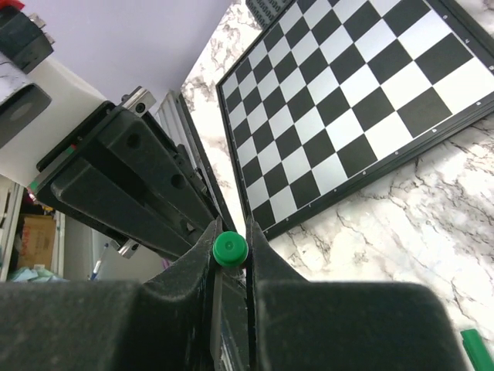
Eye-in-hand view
Give the 3D distance separating the small green marker cap seen at 230,249 and the black-and-white checkered board seen at 349,83.
Answer:
29.5cm.
How much jaw opening does the small green marker cap seen at 230,249 require?
Answer:
1.2cm.
Could you estimate how far the small green marker cap seen at 230,249 is from the camera?
Answer:
10.3cm.
